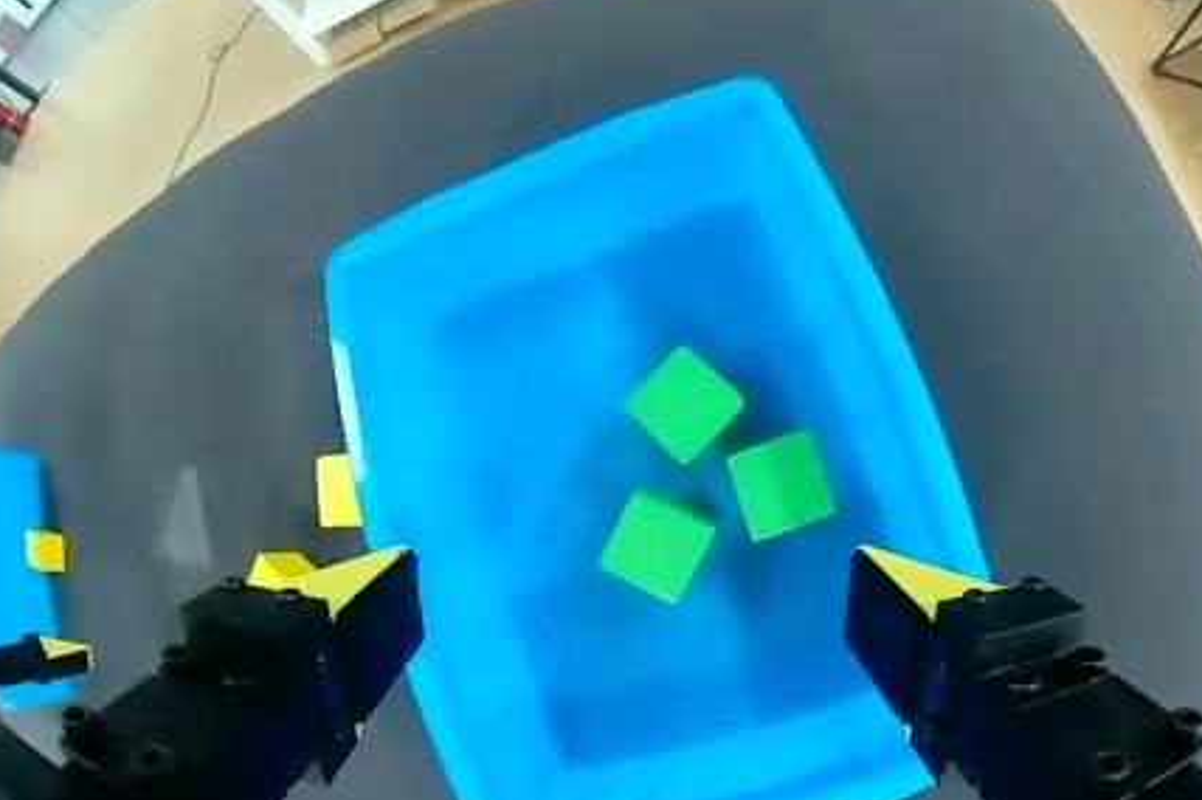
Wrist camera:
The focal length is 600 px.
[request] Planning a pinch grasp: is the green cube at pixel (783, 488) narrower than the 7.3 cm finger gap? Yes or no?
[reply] Yes.
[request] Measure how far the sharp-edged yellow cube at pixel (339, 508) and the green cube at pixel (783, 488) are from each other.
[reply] Close to 17.6 cm.
